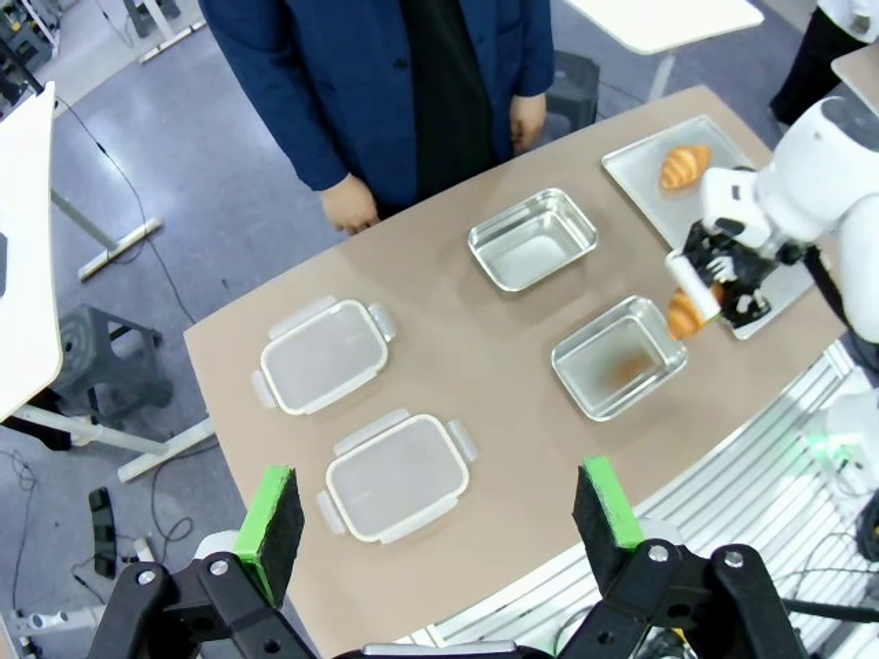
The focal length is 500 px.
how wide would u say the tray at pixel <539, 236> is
About 12.3 cm.
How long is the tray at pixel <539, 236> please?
About 18.4 cm.
